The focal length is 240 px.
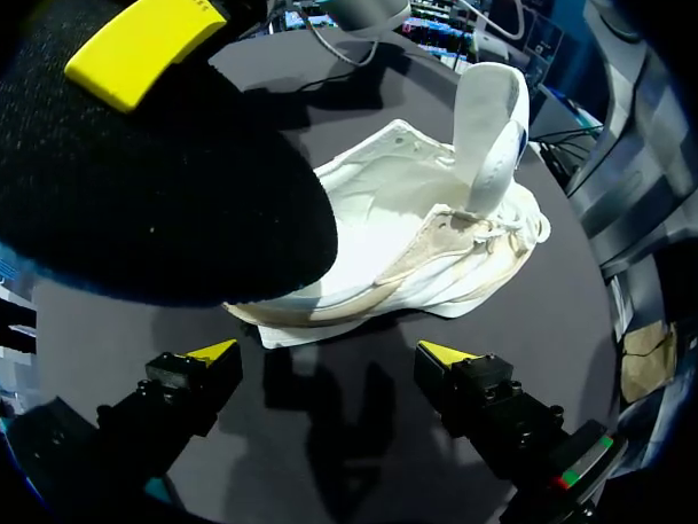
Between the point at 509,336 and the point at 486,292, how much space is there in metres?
0.065

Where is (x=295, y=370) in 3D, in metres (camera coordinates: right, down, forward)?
(-0.041, 0.084, 0.171)

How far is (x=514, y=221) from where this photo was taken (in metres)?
0.134

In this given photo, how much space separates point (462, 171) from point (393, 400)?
172mm

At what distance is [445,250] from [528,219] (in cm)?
10.3

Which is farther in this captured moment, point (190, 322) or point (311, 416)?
point (190, 322)

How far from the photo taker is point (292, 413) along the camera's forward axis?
0.517 ft

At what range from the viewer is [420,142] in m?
0.121

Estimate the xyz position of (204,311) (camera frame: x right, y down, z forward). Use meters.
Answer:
(-0.126, 0.044, 0.183)

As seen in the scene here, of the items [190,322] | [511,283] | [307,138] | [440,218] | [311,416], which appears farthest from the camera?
[307,138]

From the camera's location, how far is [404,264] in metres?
0.106

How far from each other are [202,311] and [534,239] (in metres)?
0.285

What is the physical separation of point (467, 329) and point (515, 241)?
0.280 feet

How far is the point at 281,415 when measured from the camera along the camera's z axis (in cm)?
15.6

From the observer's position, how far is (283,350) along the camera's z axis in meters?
0.177

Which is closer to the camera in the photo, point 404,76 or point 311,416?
point 311,416

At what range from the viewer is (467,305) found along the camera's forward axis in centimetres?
17.9

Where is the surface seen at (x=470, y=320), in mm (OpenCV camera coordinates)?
(108, 52, 191)

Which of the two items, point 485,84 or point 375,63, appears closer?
point 485,84

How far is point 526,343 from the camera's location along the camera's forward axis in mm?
182

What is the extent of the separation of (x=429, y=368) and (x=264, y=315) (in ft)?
0.276

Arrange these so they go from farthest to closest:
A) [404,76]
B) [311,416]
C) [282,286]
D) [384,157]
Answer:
1. [404,76]
2. [311,416]
3. [384,157]
4. [282,286]

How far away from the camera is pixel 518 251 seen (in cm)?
16.0
